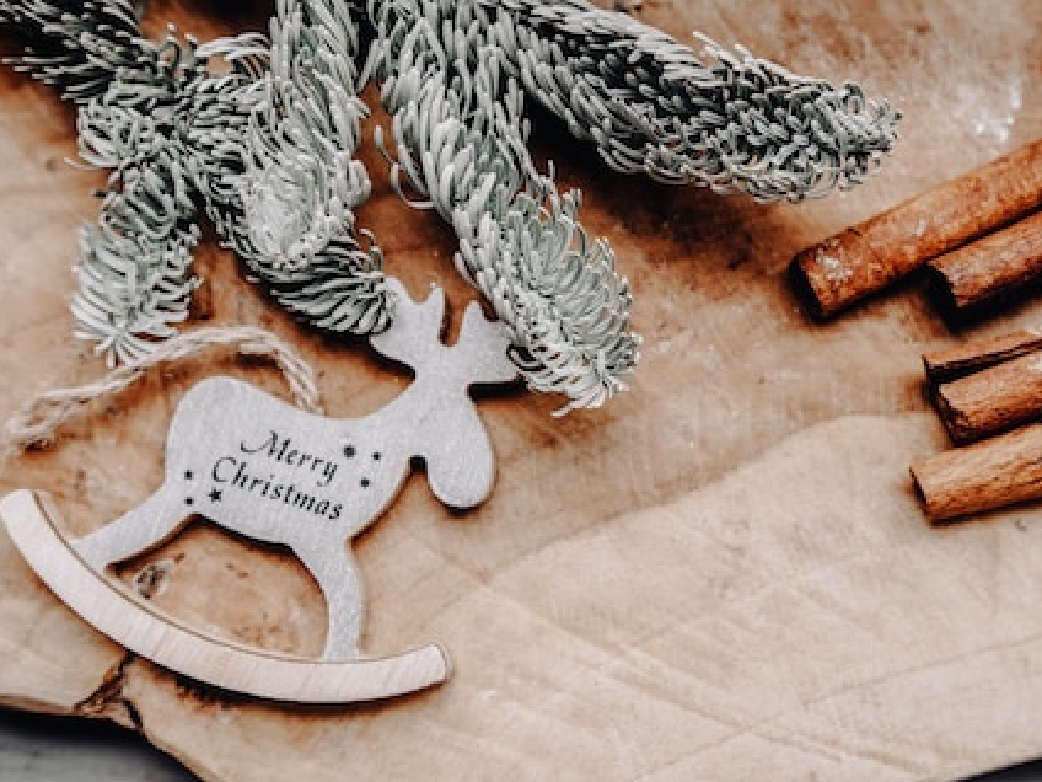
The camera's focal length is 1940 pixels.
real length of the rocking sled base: 8.8cm
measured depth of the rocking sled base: 36.8cm
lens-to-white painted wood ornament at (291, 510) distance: 38.0cm
